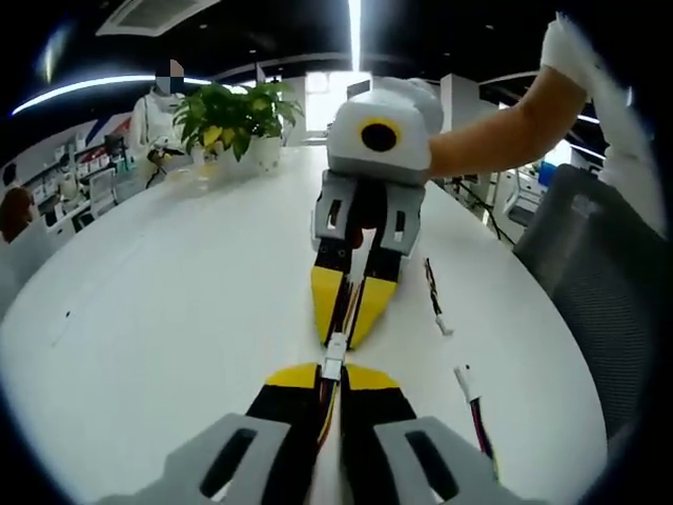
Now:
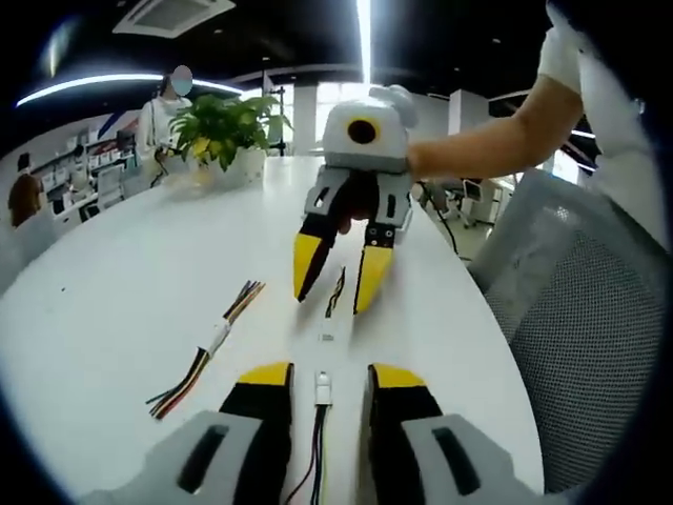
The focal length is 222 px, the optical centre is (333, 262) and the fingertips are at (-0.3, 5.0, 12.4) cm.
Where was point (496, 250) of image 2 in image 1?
[533, 244]
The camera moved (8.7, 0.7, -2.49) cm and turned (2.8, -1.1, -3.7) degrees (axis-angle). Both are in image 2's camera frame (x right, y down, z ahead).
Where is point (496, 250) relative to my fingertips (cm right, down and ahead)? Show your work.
Same point in image 1: (533, 244)
Lens distortion: too large to triangulate
Depth by eye ≈ 22.3 cm
Right of the camera ≈ 20.6 cm
Down from the camera ≈ -1.5 cm
From the fingertips = (right, down, depth) - fingertips = (20.6, -1.5, 22.3) - (-0.3, 5.0, 12.4) = (20.9, -6.5, 9.9) cm
Would the fingertips close on that exact spot? no
